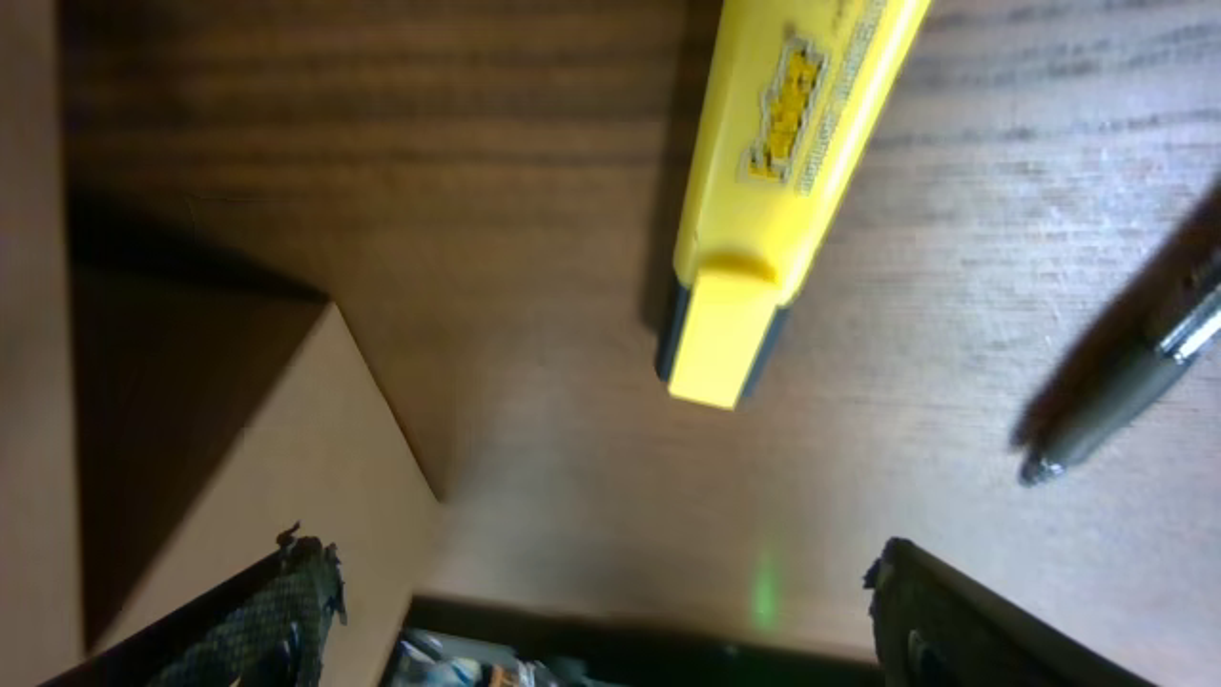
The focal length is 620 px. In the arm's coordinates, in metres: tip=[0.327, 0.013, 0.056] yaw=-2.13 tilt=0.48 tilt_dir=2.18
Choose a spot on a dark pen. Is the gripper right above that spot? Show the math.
Dark pen: at (1185, 323)
Where the gripper would land: (659, 309)
Offset right in the image ≈ 0.093 m
Offset up in the image ≈ 0.014 m (measured in the arm's xy plane; from this camera angle, the point appears below the landing spot)
Image right, in the arm's axes = (cos(yaw), sin(yaw)) = (cos(-2.13), sin(-2.13)) = (-0.531, -0.848)
Image up, in the arm's axes = (-sin(yaw), cos(yaw)) = (0.848, -0.531)
Move = offset right × image right + offset up × image up = 0.093 × (-0.531, -0.848) + 0.014 × (0.848, -0.531) = (-0.038, -0.086) m
Target = tip + move = (0.327, 0.013) + (-0.038, -0.086) = (0.289, -0.073) m
Length of the move = √((-0.038)² + (-0.086)²) = 0.094 m
Lined up (within 0.02 m)? 0.094 ≥ 0.02, so no
